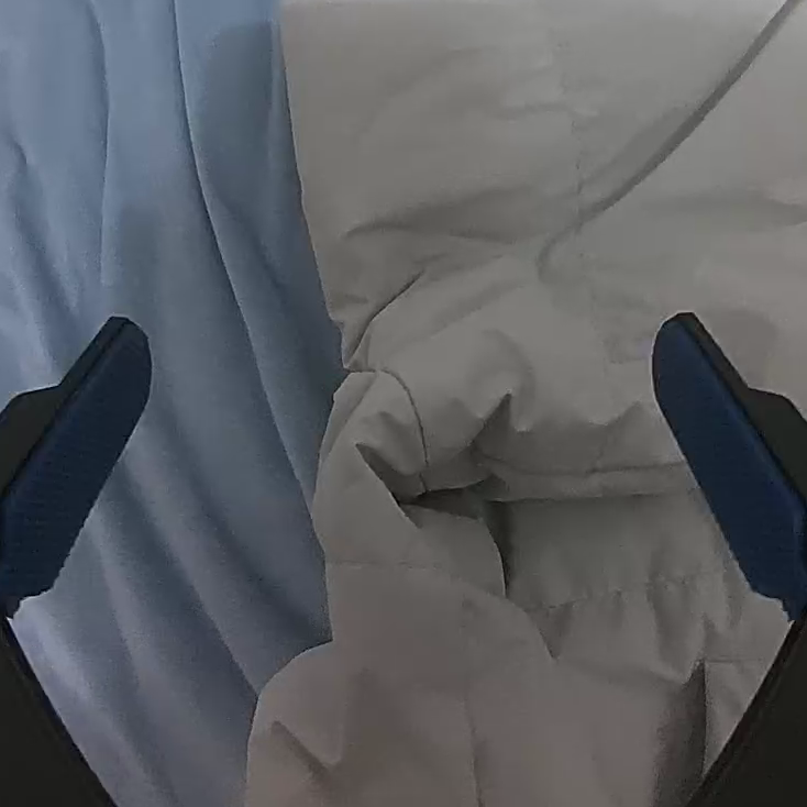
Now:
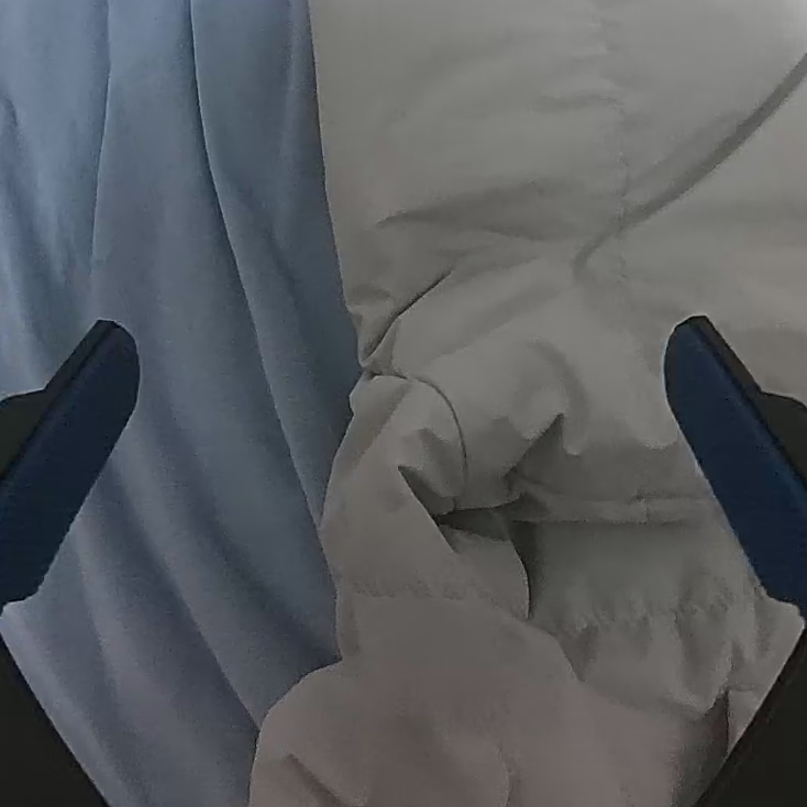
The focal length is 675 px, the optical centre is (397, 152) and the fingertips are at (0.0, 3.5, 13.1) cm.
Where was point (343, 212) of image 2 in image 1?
[319, 226]
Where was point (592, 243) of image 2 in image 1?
[552, 240]
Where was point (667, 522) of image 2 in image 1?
[628, 496]
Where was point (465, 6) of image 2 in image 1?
[418, 27]
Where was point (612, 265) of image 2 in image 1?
[574, 261]
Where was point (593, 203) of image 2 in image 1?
[550, 203]
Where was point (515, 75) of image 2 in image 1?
[468, 88]
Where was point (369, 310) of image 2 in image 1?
[350, 315]
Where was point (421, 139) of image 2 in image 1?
[385, 153]
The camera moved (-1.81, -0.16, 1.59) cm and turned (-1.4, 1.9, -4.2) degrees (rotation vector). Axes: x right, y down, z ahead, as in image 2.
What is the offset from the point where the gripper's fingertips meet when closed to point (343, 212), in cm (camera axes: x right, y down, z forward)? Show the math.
Same point in image 1: (319, 226)
Lens distortion: small
Corrected for the turn = (319, 226) rotated by (1.4, -1.9, 4.2) degrees = (292, 203)
Parallax in x = 292 − 343 = -51 px
Pixels from centre = 292 − 397 = -105 px
Depth = (focal length × move right − pixels from centre × move ahead) / parallax = (675 × (-1.81) − (-105) × 1.59) / (-51) = (-1221.75 − (-166.95)) / (-51) = -1054.8 / (-51) = 20.7 cm
Right of the camera = (x − centre x) × depth / focal length = (343 − 397) × 20.7 / 675 = -1.7 cm
Down from the camera = (y − centre y) × depth / focal length = (212 − 152) × 20.7 / 675 = 1.8 cm
Offset = (right, down, depth) − fingertips = (-1.7, 1.8, 20.7) − (0.0, 3.5, 13.1) = (-1.7, -1.7, 7.6) cm
Between the fingers? no
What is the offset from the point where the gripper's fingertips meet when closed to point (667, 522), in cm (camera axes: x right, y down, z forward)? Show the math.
Same point in image 1: (628, 496)
Lens distortion: too large to triangulate
Depth by eye ≈ 14.5 cm
Right of the camera ≈ 7.0 cm
Down from the camera ≈ 9.6 cm
Offset = (right, down, depth) − fingertips = (7.0, 9.6, 14.5) − (0.0, 3.5, 13.1) = (7.0, 6.1, 1.4) cm
Between the fingers? no
